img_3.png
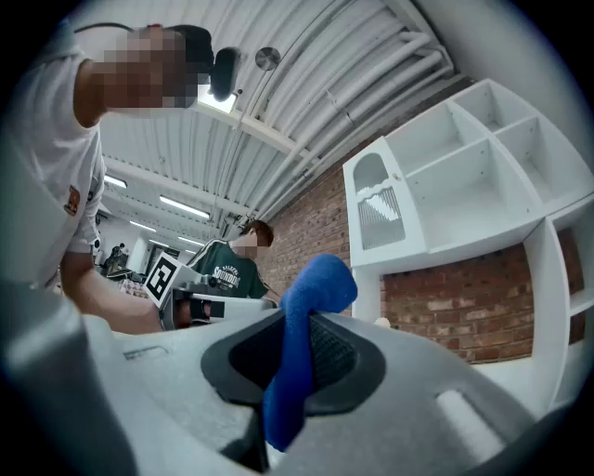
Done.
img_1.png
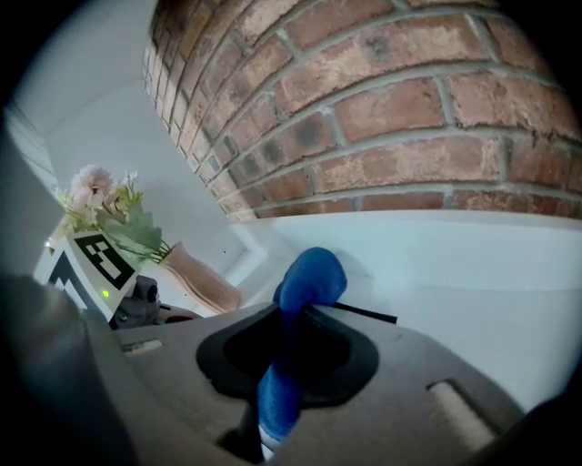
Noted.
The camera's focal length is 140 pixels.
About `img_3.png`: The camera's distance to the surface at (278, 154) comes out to 1.95 m.
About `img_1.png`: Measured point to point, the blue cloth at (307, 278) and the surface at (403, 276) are 0.10 m apart.
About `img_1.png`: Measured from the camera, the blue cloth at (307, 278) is 0.11 m away.
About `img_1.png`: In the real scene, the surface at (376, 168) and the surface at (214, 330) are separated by 0.20 m, point to point.
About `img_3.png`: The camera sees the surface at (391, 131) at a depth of 0.96 m.
